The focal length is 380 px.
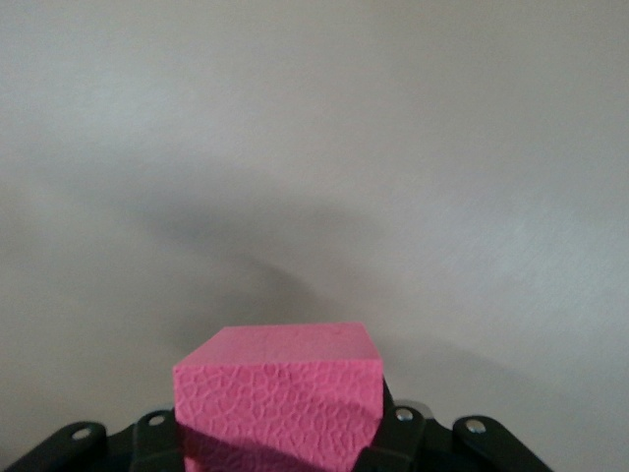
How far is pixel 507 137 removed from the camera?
0.756 ft

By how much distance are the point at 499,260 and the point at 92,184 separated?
0.932 feet

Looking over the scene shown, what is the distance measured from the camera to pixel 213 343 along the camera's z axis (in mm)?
137

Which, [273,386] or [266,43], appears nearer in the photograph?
[273,386]

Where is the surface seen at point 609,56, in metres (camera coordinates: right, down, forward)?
(0.172, -0.106, 0.221)

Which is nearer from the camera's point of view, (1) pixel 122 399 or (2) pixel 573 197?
(2) pixel 573 197

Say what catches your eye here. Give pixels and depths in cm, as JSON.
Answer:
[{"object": "pinkish-red block", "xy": [280, 394], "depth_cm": 11.2}]

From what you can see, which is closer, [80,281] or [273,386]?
[273,386]

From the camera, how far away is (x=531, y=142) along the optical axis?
22.8 centimetres

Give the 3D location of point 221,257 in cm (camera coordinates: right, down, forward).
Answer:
(-6.5, 1.3, 26.1)

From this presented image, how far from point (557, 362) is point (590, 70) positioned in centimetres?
17.5

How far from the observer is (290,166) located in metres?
0.252

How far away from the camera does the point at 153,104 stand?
267 millimetres

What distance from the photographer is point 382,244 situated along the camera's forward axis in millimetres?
243

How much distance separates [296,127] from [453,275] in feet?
0.456

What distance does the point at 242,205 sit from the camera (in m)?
0.258

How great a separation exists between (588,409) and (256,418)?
220mm

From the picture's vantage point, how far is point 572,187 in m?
0.225
